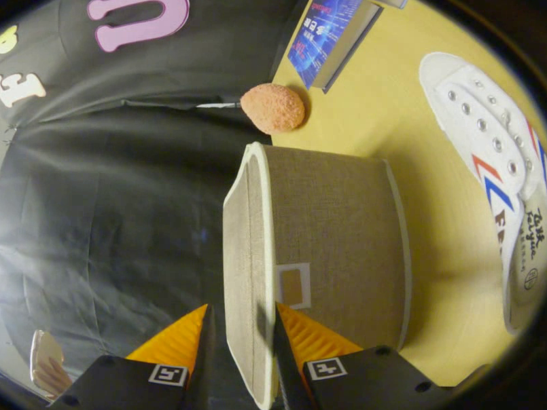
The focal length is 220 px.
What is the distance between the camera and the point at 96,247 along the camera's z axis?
0.520 meters

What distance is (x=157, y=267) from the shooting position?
0.557 m

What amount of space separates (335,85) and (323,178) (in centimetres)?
25.9

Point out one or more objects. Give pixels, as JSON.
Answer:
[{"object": "box lid", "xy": [247, 272]}]

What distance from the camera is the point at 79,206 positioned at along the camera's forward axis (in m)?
0.540

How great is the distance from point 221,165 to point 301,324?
65.8 centimetres

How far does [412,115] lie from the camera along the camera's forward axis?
19.8 centimetres

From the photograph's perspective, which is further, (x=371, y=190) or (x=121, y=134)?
(x=121, y=134)

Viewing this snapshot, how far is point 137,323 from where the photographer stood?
0.486m

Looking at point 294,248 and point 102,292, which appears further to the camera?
point 102,292

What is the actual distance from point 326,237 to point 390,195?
11.0cm

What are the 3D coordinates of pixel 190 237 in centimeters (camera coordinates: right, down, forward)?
(-23.9, 10.9, 60.7)

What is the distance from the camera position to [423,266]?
191mm

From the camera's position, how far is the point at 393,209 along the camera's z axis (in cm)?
22.4

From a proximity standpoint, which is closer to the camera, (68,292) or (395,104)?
(395,104)

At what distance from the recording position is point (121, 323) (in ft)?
1.543

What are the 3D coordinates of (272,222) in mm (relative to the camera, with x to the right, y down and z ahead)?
(0, 14, 160)

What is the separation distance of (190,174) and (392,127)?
0.594 meters
